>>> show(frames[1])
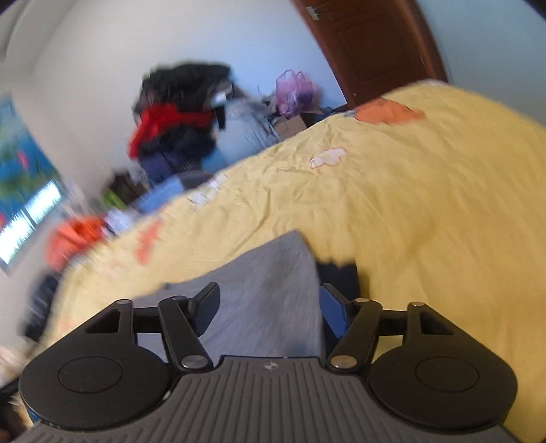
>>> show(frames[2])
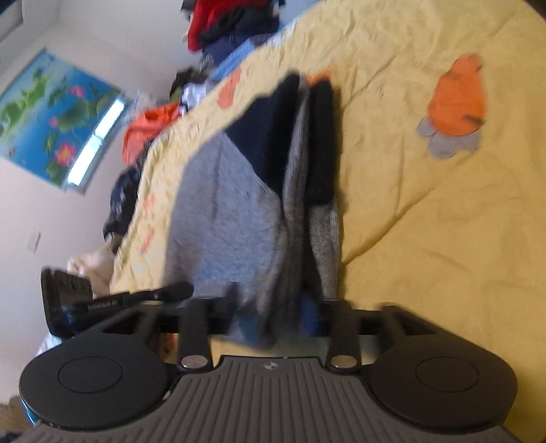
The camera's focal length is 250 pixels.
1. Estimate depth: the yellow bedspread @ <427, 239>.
Looks like 0.11 meters.
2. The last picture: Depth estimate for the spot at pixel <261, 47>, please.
Roughly 0.50 meters.
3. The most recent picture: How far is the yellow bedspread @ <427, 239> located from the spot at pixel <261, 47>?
About 0.59 meters.
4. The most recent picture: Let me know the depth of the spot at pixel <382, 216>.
Roughly 0.14 meters.
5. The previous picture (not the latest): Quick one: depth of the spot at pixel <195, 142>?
Around 1.53 meters.
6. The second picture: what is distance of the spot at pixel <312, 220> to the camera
0.16 meters or so.
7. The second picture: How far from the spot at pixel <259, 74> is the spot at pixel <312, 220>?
They're about 0.40 meters apart.
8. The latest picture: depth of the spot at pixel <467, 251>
Roughly 0.09 meters.
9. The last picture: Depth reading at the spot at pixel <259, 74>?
Close to 0.43 meters.
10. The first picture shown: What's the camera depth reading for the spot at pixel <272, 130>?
Estimated at 1.72 meters.
